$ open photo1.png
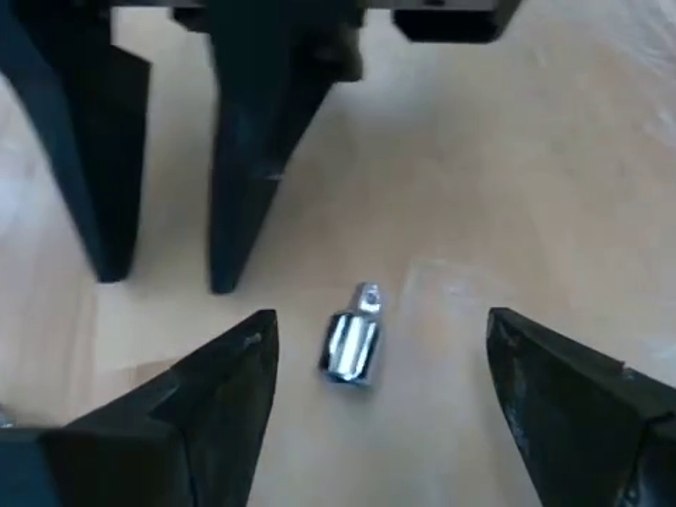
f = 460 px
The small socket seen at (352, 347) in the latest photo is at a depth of 12.0 centimetres.
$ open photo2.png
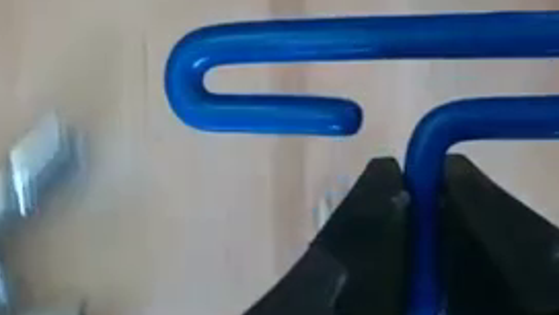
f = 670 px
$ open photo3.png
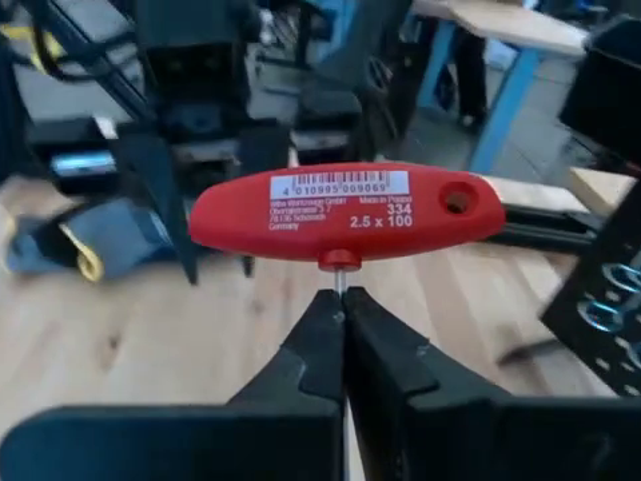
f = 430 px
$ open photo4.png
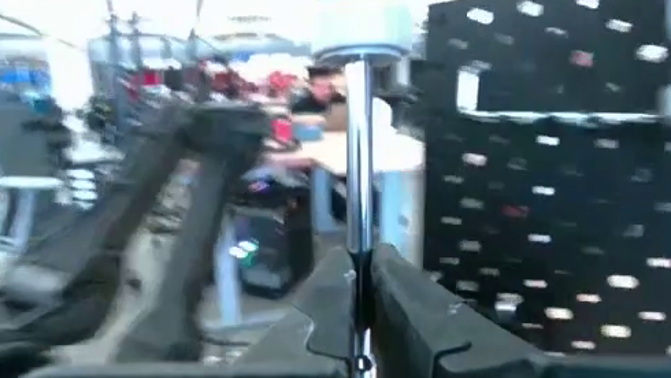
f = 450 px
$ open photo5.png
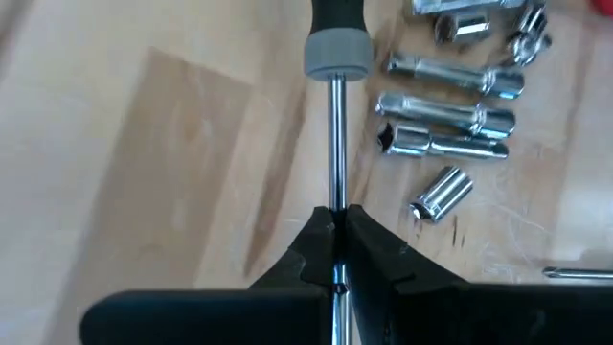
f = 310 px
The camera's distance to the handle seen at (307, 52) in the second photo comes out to 9.8 centimetres.
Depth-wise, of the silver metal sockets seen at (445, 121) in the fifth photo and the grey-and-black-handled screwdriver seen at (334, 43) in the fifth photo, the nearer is the grey-and-black-handled screwdriver.
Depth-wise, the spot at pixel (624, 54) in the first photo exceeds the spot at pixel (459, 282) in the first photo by 3.3 centimetres.
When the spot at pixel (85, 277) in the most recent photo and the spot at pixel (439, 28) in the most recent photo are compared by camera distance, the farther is the spot at pixel (439, 28) in the most recent photo.
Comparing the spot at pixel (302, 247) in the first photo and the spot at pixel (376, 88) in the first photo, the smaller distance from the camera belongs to the spot at pixel (302, 247) in the first photo.
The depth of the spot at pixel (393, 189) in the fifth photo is 14.6 centimetres.
